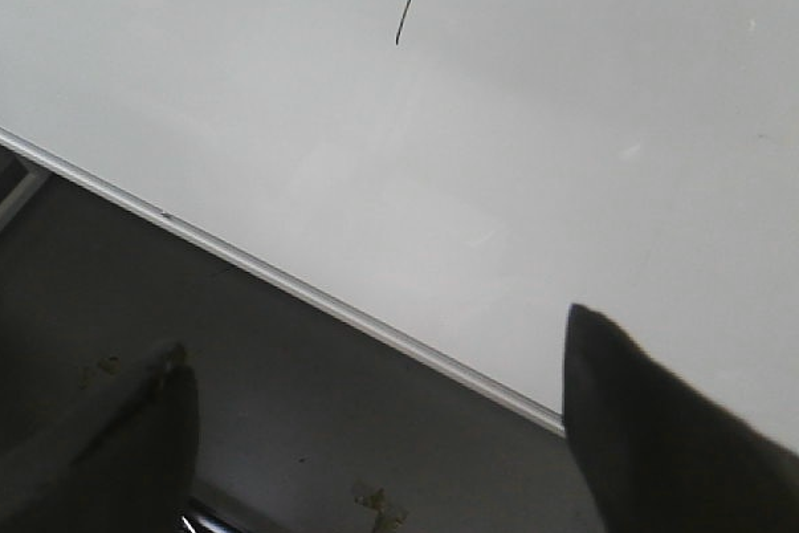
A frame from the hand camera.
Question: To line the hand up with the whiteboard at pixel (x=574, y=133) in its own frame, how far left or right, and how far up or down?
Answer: Right 115 mm, then down 25 mm

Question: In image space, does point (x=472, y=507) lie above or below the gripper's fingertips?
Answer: Below

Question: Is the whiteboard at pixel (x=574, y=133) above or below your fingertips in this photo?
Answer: Above

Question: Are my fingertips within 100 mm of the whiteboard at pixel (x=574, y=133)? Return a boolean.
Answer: False

